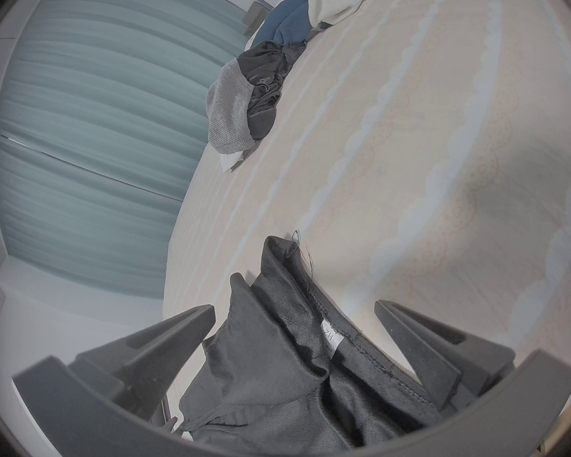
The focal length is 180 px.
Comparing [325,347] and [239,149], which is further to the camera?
[239,149]

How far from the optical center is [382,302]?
0.283 feet

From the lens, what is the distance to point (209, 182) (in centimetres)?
53.9

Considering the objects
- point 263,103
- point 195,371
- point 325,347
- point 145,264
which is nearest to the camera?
point 325,347

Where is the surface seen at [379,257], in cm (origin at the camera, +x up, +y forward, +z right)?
(-1.8, 9.9, 5.7)

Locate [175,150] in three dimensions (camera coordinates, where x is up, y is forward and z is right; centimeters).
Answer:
(63.1, 122.5, -91.0)

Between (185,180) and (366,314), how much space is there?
66.06 inches

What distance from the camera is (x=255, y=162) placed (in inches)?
11.00

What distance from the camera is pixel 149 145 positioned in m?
1.111

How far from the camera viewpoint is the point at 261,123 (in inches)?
10.42

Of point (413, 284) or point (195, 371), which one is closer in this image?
point (413, 284)

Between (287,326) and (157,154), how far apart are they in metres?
1.632

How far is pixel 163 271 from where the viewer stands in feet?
6.065

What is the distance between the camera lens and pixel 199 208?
56.2cm

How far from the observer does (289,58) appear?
0.285 m

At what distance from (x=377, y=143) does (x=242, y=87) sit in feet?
0.949

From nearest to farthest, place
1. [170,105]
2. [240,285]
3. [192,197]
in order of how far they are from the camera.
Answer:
[240,285] → [192,197] → [170,105]

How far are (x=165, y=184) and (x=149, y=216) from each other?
0.368m

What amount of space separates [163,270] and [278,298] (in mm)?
2285

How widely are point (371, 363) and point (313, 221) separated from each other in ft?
0.364

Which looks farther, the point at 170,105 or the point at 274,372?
the point at 170,105

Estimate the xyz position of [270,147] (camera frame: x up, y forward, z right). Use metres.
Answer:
(0.121, 0.249, -0.023)

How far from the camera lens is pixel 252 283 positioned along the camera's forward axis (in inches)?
7.82
